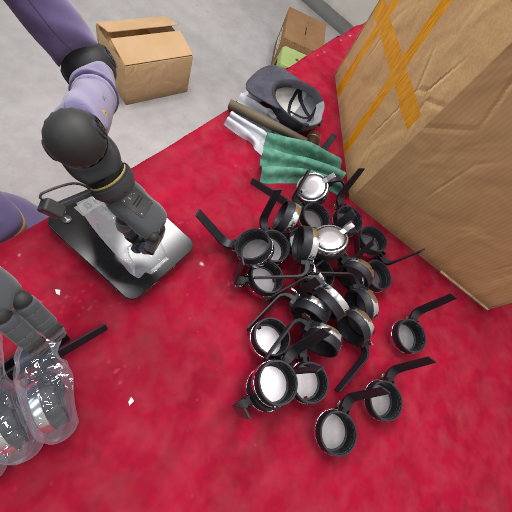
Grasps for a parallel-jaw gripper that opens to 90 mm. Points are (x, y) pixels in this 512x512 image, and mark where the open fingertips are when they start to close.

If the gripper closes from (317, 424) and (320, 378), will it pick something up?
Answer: No

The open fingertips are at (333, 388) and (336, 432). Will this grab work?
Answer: Yes

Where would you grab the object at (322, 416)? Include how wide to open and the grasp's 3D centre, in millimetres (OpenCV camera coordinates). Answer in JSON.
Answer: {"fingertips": [[375, 403], [376, 381]], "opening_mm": 36, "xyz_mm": [209, 238, 580]}

